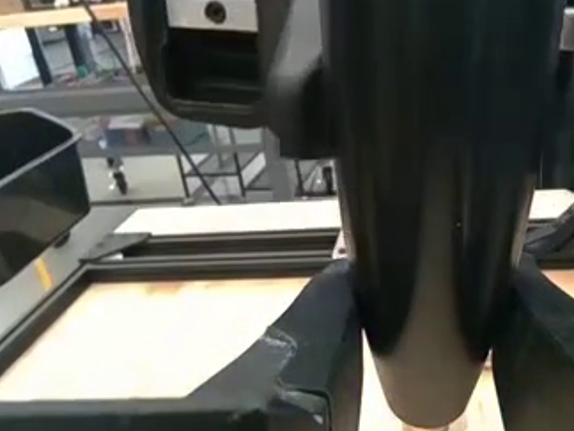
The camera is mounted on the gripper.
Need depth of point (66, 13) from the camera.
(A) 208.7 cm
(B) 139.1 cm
(A) 208.7 cm

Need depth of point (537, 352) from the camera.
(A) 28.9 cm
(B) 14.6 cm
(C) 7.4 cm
(C) 7.4 cm

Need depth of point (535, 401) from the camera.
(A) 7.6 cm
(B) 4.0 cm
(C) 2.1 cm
(A) 7.6 cm

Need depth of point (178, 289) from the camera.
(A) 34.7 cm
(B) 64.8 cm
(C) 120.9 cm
(B) 64.8 cm

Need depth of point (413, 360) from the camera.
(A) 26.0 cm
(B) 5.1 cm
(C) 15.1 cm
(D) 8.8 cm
(D) 8.8 cm

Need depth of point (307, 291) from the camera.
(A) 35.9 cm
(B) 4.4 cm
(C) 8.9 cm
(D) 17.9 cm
(C) 8.9 cm

